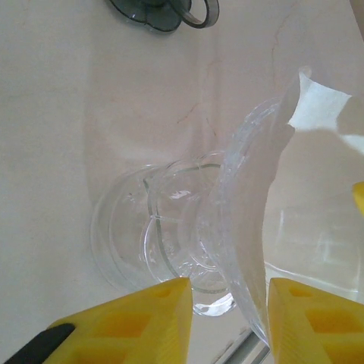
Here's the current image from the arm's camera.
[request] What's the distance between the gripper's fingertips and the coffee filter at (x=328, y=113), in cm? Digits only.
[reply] 8.0
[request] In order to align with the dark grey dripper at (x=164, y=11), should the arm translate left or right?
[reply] left
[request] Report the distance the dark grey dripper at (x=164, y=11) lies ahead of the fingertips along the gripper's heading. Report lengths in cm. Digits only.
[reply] 25.6
